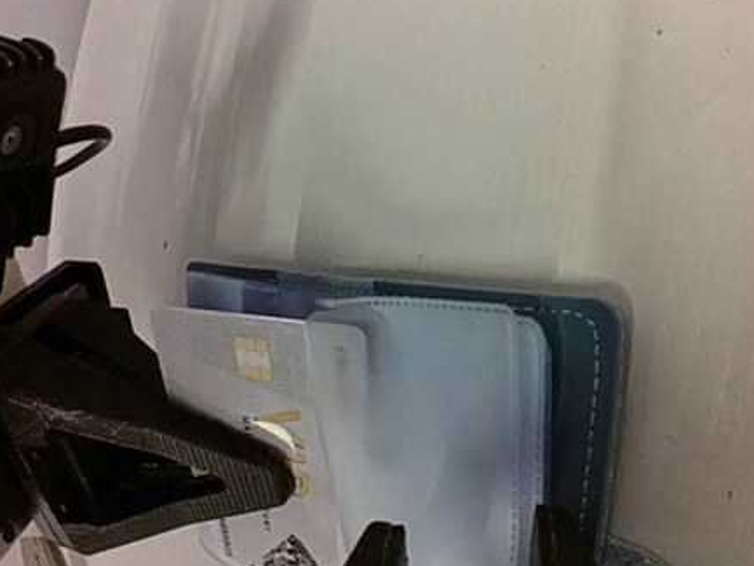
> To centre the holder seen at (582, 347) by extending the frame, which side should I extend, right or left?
Right.
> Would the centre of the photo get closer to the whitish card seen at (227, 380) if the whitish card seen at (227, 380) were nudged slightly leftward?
No.
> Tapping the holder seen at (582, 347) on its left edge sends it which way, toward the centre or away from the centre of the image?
Away from the centre.
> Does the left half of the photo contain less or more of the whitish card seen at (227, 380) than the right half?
More.
